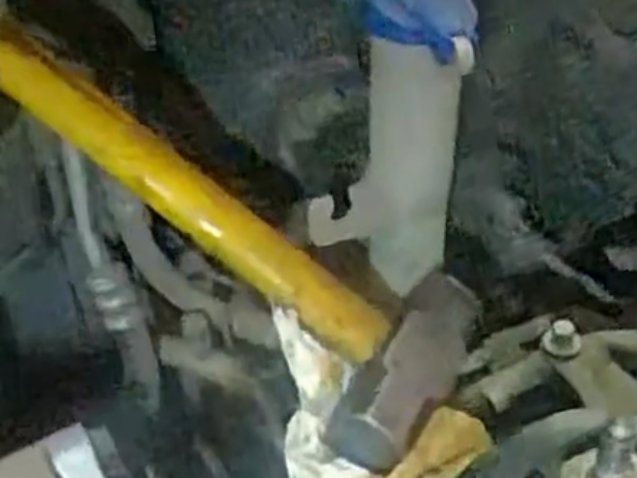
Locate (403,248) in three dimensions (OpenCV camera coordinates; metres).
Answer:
(0.046, 0.005, 0.560)

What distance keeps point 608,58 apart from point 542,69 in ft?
0.106

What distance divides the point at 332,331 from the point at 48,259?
0.997ft

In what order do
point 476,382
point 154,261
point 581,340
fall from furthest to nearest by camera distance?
point 154,261 → point 476,382 → point 581,340

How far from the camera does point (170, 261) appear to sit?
0.594m

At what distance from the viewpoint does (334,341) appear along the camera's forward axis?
0.501 metres

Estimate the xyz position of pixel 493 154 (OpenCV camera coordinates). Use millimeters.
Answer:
(92, -44, 543)

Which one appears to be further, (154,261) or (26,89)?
(154,261)

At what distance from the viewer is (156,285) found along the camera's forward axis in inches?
23.43

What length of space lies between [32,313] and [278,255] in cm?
31.3

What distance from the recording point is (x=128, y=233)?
588 mm

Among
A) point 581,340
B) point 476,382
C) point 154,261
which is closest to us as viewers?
point 581,340

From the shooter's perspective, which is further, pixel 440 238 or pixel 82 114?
pixel 440 238

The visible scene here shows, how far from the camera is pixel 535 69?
0.515 metres

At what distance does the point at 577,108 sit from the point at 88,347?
425mm

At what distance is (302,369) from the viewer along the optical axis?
1.635ft

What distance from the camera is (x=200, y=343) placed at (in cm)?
60.2

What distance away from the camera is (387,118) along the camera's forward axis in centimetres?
51.7

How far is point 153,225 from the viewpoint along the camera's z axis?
1.940ft

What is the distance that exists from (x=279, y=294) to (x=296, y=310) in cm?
1.3

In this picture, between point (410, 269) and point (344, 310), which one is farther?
point (410, 269)

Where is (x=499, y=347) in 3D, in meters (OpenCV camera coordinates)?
(0.094, 0.056, 0.535)

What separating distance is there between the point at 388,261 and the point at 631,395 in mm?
162
